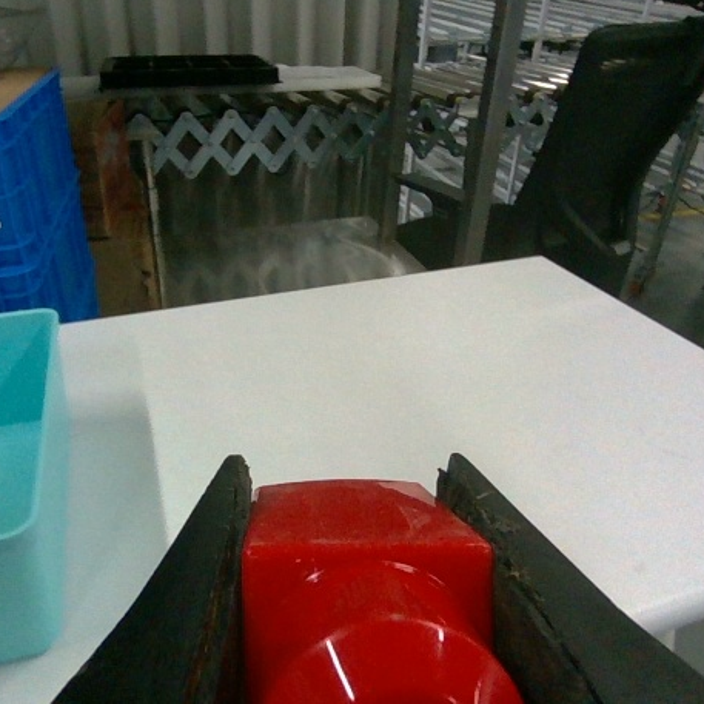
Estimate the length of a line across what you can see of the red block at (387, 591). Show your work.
Real span ≈ 2.9 cm
Edge pixels: (242, 591), (492, 591)
Span in pixels = 492 - 242 = 250 px
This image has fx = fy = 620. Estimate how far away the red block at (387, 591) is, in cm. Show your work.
Depth = focal length × real span / span in pixels = 620 × 2.9 / 250 = 7.2 cm
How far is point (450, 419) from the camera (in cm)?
54.2
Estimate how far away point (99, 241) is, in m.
1.117
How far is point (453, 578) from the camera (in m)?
0.075
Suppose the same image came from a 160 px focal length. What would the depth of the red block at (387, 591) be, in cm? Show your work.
Depth = focal length × real span / span in pixels = 160 × 2.9 / 250 = 1.9 cm
